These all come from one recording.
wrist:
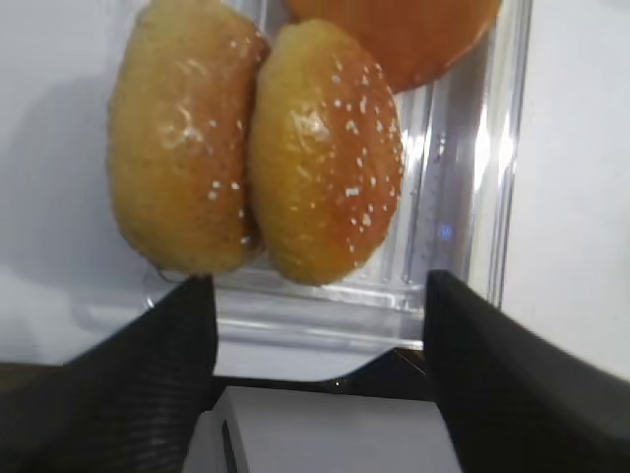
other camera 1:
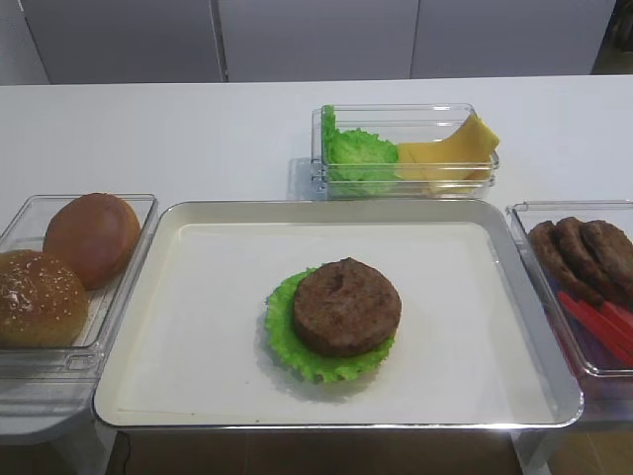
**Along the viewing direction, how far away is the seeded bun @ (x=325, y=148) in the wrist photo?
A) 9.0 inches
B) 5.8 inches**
B) 5.8 inches

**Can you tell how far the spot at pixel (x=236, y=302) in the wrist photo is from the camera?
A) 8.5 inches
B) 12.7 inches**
A) 8.5 inches

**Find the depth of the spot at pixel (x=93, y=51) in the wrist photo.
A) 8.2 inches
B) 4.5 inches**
A) 8.2 inches

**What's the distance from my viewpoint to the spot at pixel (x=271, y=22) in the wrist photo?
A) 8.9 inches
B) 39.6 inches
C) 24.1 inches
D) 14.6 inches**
A) 8.9 inches

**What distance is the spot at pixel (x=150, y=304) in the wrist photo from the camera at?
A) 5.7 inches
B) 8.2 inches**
B) 8.2 inches

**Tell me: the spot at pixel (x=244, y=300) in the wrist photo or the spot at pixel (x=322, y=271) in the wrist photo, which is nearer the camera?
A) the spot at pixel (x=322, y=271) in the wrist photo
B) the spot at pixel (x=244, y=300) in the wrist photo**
A) the spot at pixel (x=322, y=271) in the wrist photo

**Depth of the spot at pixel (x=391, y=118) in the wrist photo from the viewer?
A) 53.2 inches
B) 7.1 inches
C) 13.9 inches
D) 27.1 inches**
B) 7.1 inches

